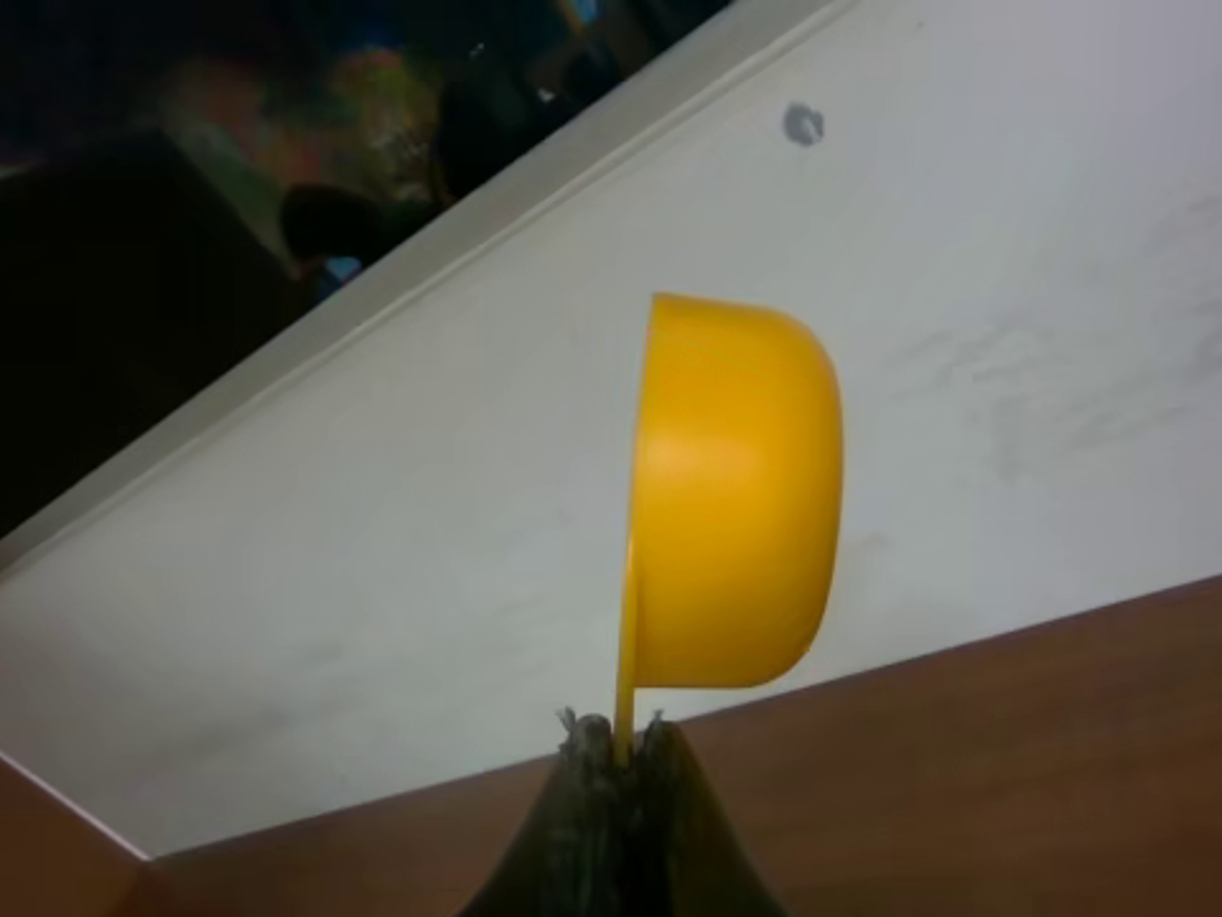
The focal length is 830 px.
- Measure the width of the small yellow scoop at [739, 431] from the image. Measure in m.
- 0.027 meters
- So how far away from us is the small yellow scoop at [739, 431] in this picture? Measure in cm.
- 10.1 centimeters
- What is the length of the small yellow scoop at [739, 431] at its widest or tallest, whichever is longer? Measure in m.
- 0.051 meters
